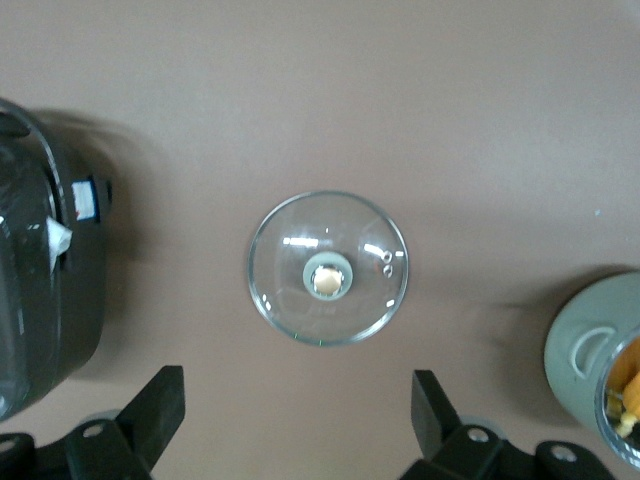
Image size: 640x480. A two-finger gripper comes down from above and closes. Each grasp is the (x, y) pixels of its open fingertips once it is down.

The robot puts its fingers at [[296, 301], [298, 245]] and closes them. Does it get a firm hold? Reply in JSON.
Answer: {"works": false, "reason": "misses"}

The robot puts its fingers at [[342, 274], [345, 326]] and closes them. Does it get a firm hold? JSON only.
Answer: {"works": false, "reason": "finger_hits_object"}

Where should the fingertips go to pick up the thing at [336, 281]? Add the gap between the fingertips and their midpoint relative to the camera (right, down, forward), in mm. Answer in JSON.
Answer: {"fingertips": [[312, 297], [343, 249]], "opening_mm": 86, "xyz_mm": [7, 43, 560]}

